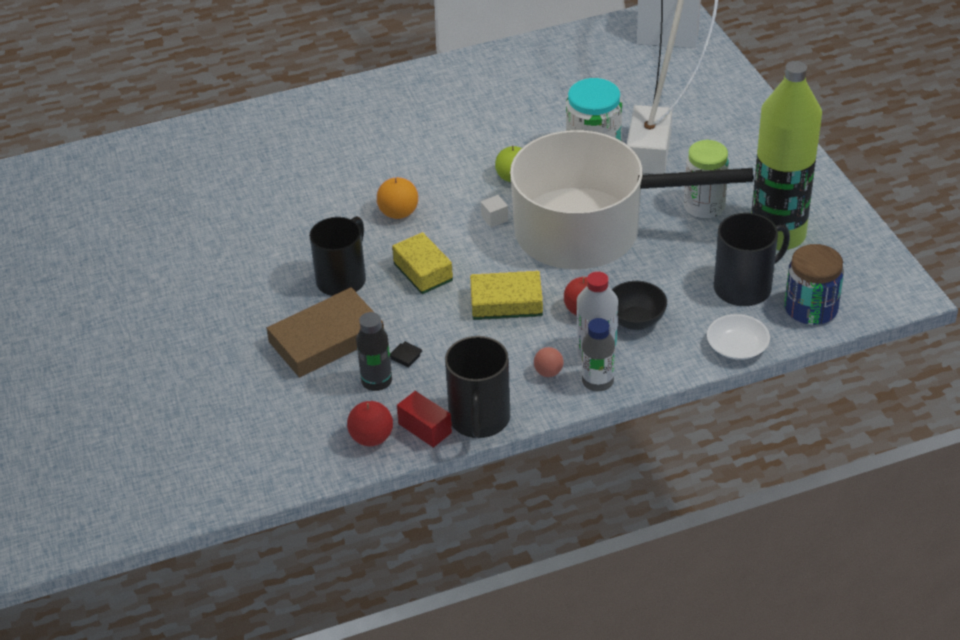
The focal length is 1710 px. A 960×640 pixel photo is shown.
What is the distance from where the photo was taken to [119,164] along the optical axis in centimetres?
284.0

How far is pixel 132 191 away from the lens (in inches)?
109.74

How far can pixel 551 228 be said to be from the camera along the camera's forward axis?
2564 mm

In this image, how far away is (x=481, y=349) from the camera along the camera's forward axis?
7.763ft

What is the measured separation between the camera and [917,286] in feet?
8.391

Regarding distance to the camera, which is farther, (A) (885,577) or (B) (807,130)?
(B) (807,130)

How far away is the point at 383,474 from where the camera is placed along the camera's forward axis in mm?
2327

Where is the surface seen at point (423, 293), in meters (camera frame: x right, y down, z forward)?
(-0.085, -0.040, 2.582)

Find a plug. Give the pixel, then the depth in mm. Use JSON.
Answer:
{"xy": [405, 354], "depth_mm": 2479}

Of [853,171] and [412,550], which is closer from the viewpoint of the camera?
[412,550]

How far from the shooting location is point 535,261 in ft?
8.625

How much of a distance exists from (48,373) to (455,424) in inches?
24.01

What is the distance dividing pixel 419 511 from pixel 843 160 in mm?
1501

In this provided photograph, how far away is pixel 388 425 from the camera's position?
2339mm

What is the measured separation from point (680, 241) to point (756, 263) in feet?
0.641

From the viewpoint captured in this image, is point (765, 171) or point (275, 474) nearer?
point (275, 474)

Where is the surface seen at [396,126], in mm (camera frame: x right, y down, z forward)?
(-141, -327, 2888)

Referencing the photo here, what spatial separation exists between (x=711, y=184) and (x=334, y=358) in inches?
24.44
